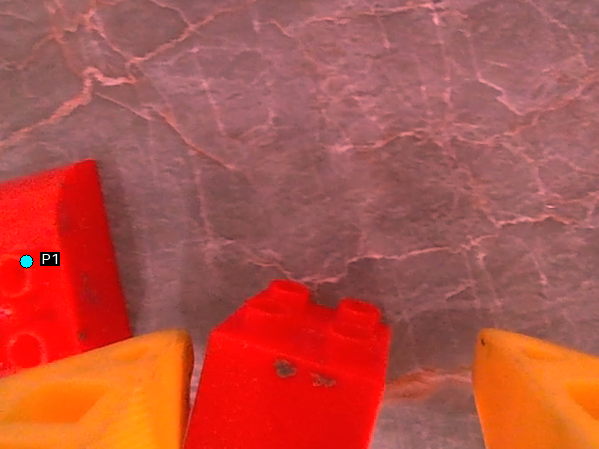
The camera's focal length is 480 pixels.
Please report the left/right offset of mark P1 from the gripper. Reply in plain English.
Should be 6 centimeters left.
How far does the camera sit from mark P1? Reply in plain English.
Approximately 10 centimeters.
